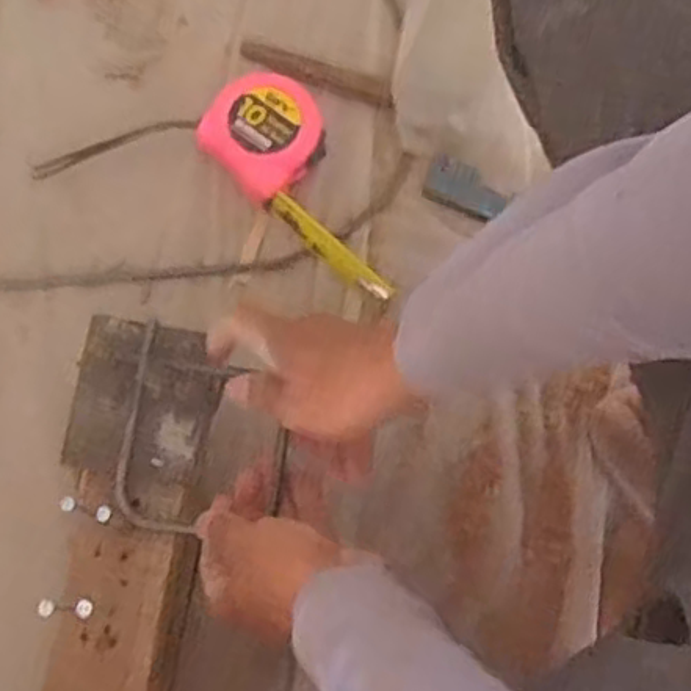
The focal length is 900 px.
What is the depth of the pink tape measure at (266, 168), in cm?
67.6
